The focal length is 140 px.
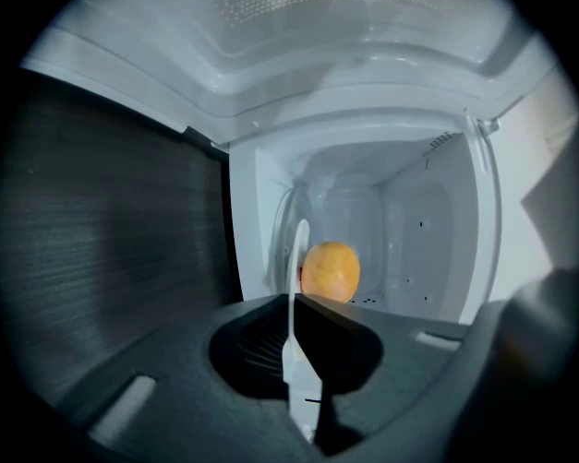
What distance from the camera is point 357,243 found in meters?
0.32

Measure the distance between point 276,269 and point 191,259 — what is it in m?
0.07

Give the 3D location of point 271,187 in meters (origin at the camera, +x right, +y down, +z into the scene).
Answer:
(-0.018, -0.042, 0.128)

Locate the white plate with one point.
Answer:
(298, 248)

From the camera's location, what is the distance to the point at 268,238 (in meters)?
0.12

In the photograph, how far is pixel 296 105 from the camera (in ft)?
0.24

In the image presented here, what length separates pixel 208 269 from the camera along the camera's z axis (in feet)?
0.36

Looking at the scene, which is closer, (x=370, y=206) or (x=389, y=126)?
(x=389, y=126)

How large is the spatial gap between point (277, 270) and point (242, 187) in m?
0.08

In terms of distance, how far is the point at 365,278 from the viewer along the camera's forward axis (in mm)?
324

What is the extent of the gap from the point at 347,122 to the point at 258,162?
77 millimetres

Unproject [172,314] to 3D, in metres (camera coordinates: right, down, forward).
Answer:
(-0.084, 0.060, 0.074)

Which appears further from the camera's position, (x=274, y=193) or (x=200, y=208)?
(x=274, y=193)

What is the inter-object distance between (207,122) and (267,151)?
0.180 ft

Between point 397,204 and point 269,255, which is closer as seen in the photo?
point 269,255

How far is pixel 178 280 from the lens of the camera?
84 millimetres

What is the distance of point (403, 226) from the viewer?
227 mm

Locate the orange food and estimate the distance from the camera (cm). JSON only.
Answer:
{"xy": [329, 270], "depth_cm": 12.7}

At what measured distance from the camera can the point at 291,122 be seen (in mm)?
86
